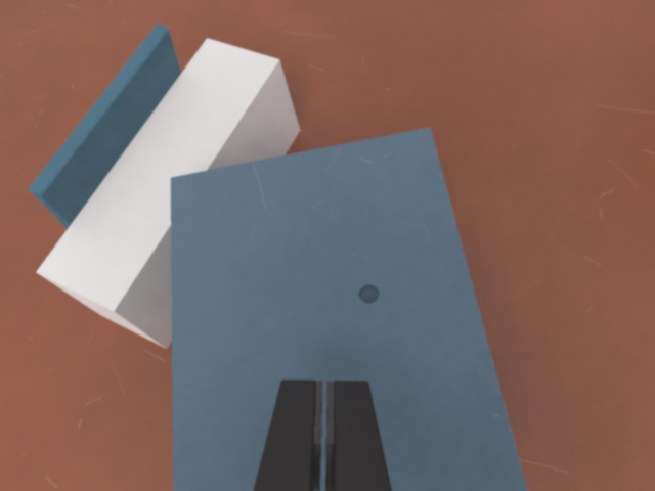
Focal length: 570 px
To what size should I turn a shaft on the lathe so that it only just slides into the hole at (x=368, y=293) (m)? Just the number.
0.006
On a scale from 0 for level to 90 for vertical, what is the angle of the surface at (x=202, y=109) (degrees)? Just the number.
0
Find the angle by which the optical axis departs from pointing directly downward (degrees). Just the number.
27
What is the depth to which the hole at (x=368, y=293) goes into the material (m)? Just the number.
0.004
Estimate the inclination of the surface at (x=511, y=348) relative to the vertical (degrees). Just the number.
90
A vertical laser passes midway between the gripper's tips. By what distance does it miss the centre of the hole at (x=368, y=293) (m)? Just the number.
0.038
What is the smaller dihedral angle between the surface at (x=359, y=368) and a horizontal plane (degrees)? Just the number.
0
